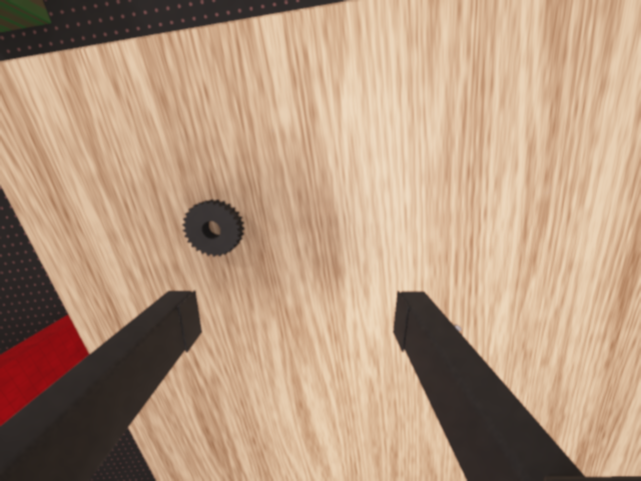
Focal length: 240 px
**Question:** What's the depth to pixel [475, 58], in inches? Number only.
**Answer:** 6.1

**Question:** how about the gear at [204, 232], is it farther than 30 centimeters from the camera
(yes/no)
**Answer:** no

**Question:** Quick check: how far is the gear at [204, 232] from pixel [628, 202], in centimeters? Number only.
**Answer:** 32.1

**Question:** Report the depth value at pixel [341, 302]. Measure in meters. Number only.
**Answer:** 0.209

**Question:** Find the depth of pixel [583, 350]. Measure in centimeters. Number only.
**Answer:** 22.4

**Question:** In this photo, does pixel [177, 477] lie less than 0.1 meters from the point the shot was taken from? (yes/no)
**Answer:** no

